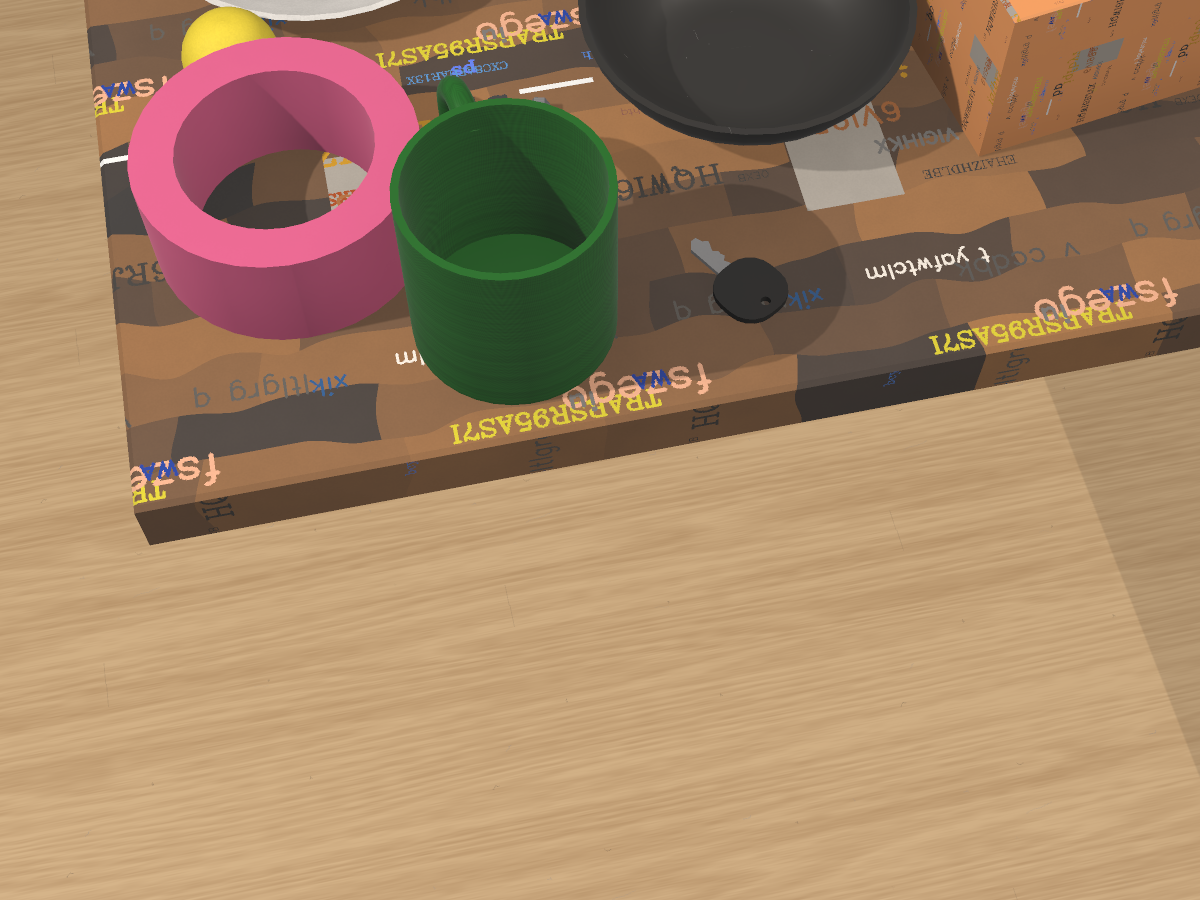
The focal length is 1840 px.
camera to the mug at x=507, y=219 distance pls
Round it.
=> 28 in
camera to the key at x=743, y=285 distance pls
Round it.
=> 28 in
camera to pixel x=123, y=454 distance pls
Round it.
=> 68 in
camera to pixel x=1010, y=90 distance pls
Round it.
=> 28 in
